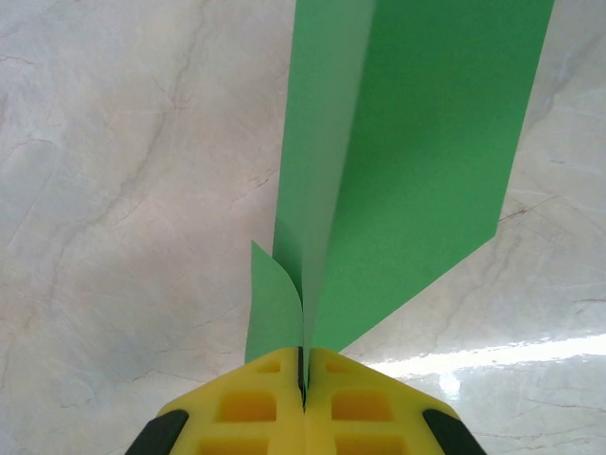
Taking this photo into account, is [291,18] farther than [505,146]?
Yes

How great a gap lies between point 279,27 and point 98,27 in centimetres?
12.7

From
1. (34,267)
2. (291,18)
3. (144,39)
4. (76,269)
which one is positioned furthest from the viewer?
(34,267)

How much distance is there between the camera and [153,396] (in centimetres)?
28.4

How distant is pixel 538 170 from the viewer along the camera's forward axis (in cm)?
15.3

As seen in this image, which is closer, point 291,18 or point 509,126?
point 509,126

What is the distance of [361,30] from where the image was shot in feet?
0.528

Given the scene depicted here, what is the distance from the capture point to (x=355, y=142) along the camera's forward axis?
171 mm

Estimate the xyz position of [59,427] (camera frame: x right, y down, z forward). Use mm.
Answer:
(-228, 189, 351)

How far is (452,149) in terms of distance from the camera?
16.0 cm

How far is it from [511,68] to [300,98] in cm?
9.3

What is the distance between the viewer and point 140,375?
0.936 ft

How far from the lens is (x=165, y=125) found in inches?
8.88

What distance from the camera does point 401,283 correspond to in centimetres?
18.5

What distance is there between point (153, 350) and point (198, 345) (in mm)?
44

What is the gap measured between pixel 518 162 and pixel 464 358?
9.6 cm

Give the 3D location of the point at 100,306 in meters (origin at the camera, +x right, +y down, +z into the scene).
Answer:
(-0.154, 0.060, 0.287)

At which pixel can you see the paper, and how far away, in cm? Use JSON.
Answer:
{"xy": [407, 142], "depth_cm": 16.4}
